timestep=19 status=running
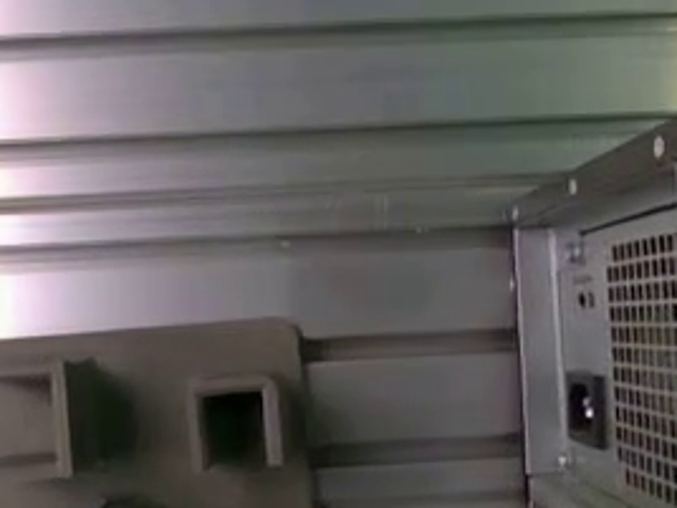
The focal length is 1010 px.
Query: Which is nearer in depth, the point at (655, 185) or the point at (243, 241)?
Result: The point at (655, 185)
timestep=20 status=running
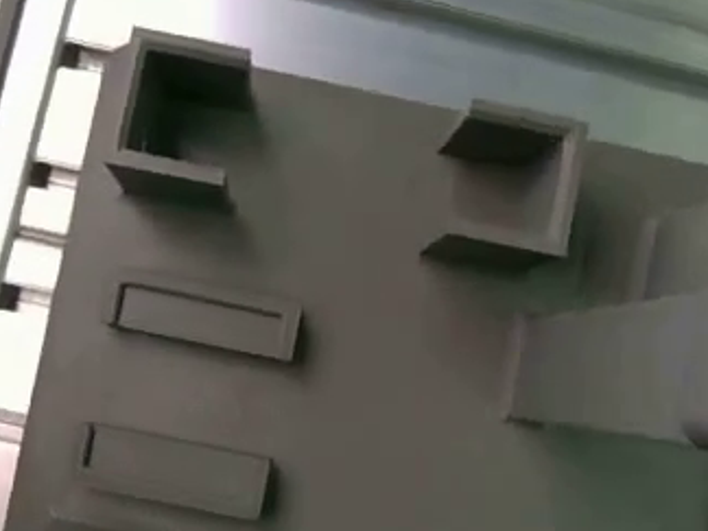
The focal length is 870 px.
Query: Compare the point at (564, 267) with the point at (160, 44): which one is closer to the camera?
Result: The point at (160, 44)
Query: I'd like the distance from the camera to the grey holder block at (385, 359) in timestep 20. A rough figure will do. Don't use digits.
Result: Eleven inches
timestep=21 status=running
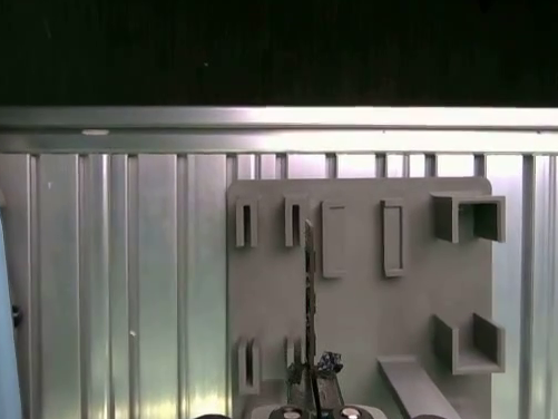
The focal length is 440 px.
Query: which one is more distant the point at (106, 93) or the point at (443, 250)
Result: The point at (106, 93)
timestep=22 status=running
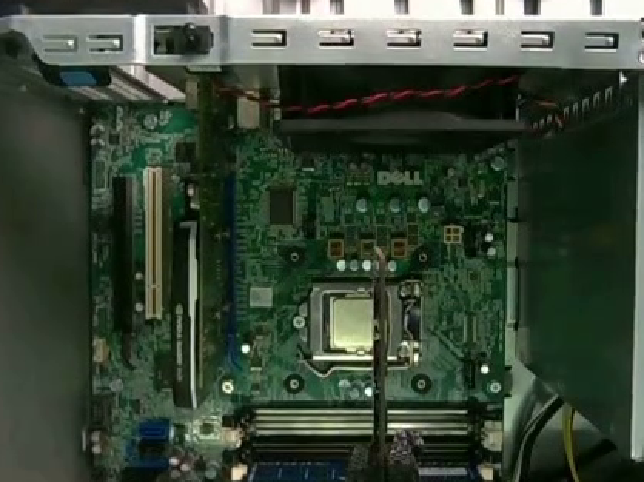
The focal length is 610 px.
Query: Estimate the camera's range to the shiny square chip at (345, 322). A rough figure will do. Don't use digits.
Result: Fourteen inches
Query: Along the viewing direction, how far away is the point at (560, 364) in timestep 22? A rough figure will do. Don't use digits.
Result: Twelve inches
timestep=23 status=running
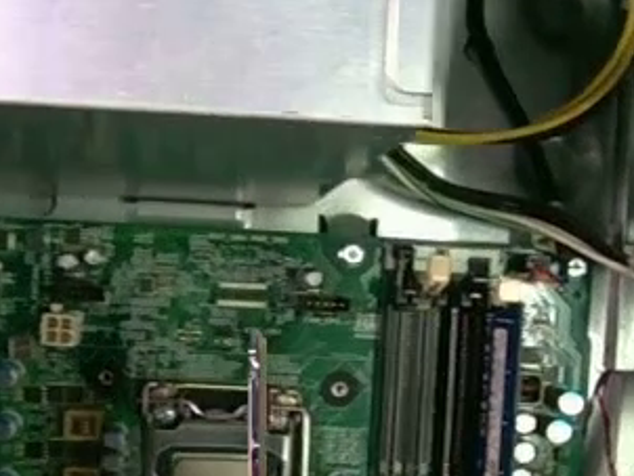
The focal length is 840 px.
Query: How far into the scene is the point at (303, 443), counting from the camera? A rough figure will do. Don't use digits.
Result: Ten inches
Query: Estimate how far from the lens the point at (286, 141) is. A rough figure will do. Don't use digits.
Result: Six inches
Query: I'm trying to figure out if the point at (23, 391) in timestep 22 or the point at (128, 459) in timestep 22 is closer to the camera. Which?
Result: The point at (23, 391) in timestep 22
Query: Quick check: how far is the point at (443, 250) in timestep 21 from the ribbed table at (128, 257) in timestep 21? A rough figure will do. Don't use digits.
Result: Ten inches
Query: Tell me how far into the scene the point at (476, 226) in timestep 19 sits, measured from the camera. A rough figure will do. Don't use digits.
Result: Fifteen inches
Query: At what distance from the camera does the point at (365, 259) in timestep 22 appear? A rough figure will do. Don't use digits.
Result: Fourteen inches
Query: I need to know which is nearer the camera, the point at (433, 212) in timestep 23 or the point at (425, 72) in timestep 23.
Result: The point at (425, 72) in timestep 23
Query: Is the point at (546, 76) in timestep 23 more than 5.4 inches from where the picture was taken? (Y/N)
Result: Y
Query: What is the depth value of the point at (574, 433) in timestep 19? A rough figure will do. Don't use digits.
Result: Fourteen inches
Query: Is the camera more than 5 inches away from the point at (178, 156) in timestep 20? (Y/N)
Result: Y
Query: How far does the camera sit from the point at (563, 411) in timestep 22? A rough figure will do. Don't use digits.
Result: Thirteen inches
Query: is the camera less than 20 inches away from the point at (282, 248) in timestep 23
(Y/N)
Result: Y
